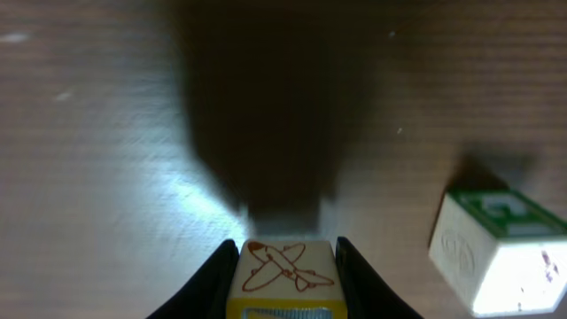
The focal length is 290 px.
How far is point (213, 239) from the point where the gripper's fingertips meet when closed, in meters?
0.030

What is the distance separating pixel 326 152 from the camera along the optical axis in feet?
0.326

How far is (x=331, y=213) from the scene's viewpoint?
0.361 ft

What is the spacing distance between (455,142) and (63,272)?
15.6 cm

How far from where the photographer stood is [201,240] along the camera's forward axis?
110 mm

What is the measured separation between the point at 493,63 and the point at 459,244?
62 millimetres

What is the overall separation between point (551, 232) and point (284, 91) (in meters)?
0.095

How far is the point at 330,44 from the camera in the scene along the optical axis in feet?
0.279

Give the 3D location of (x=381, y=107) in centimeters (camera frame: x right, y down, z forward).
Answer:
(3.3, -1.7, 9.4)

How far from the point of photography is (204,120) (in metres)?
0.091

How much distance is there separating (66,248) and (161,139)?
6.0 cm

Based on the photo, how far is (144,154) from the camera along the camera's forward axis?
0.094m

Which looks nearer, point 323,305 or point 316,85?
point 323,305

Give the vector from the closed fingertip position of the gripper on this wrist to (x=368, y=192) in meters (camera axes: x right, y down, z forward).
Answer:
(0.033, -0.022, 0.013)

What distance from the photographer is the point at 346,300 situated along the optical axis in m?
0.070

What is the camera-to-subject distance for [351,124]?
0.315 ft

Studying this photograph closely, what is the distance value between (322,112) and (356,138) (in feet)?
0.052

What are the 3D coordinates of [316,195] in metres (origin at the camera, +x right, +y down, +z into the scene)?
(0.013, 0.014, 0.106)

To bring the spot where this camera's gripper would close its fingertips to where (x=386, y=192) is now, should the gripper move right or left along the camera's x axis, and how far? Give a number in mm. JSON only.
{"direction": "right", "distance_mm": 40}

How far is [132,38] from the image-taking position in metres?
0.080

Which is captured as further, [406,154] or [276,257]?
[406,154]

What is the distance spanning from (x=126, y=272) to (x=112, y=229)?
21 mm

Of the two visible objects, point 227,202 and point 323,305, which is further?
point 227,202

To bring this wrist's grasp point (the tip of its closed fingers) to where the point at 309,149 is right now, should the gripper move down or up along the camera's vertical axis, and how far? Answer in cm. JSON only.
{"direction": "up", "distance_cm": 3.8}

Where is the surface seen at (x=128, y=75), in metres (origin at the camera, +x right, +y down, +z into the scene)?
(-0.045, -0.024, 0.084)
